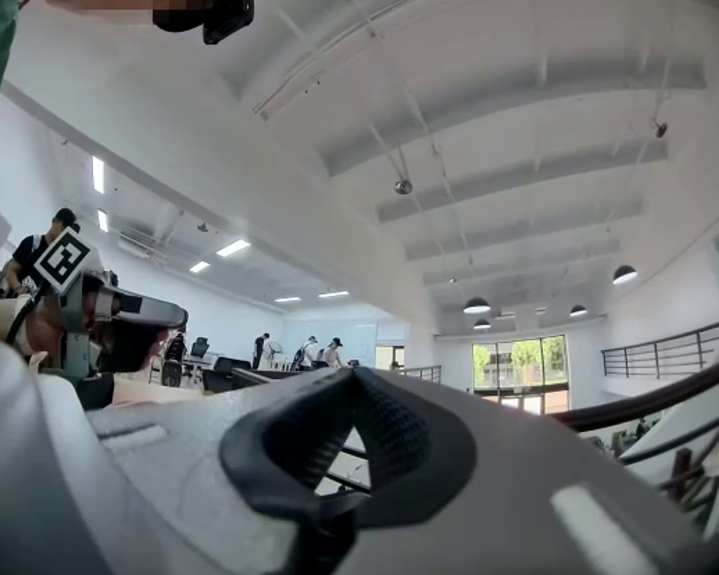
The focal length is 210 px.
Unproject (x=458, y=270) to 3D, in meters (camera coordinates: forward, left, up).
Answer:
(6.045, -3.023, 0.488)

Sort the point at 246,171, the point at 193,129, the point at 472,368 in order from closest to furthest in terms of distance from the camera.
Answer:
the point at 193,129
the point at 246,171
the point at 472,368

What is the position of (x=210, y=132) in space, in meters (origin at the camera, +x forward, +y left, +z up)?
(1.470, 1.487, 1.503)

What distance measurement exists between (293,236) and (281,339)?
624.3 cm

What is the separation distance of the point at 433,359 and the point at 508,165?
22.483 feet

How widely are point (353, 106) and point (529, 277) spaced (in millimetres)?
6866

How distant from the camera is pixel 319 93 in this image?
179.0 cm

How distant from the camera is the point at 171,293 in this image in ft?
17.662

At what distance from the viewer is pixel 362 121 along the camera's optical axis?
2.208 metres

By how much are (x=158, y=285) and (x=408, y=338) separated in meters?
7.938

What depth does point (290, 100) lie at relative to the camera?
5.456ft

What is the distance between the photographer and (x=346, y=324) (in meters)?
6.981

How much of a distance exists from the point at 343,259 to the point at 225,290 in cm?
527.3

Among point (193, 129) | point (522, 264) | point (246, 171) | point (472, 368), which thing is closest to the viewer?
point (193, 129)

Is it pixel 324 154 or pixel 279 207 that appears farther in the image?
pixel 324 154

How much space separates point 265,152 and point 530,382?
9.556m

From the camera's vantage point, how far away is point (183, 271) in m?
5.659

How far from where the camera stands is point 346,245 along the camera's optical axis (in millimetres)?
3364

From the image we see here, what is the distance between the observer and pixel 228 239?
16.166 feet

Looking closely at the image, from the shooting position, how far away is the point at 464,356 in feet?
23.697

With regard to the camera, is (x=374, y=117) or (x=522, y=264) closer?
(x=374, y=117)

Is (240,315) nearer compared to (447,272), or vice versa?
(447,272)

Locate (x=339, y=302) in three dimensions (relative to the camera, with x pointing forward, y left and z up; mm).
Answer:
(7271, 697, -514)
